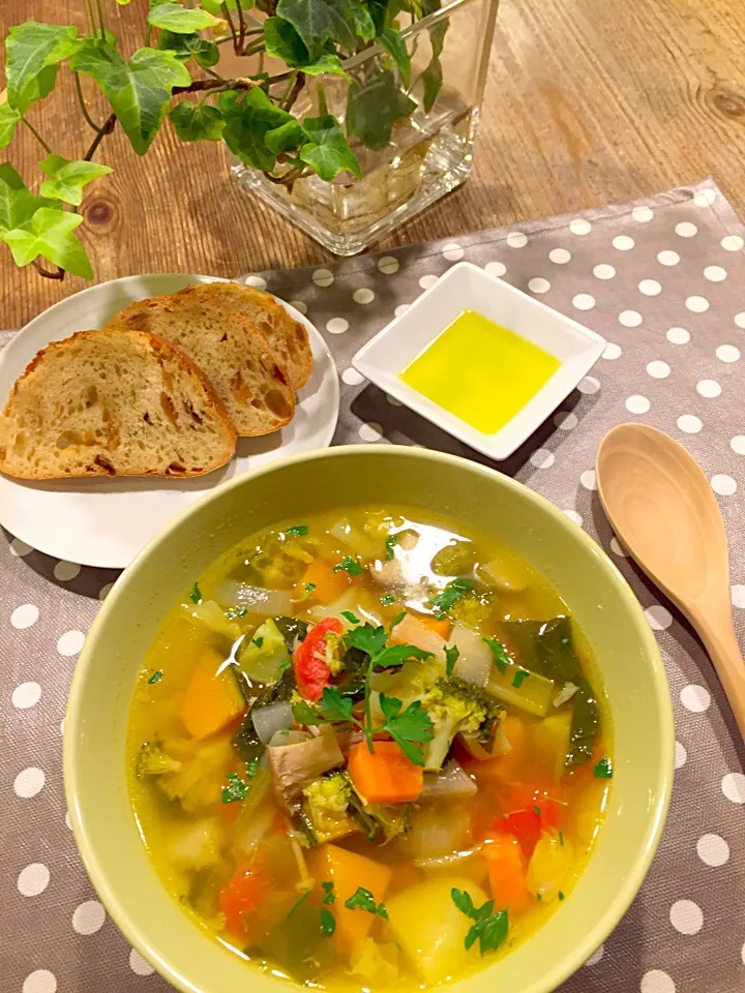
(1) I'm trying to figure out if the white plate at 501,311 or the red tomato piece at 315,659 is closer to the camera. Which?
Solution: the red tomato piece
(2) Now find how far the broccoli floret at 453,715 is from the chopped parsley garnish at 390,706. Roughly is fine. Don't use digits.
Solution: twenty-four millimetres
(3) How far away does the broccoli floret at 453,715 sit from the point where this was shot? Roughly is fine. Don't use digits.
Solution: three hundred fifty-six millimetres
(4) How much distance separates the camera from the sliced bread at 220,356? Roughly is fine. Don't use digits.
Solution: four hundred eighty millimetres
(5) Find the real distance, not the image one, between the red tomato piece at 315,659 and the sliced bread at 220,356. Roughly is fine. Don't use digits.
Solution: one hundred sixty-seven millimetres
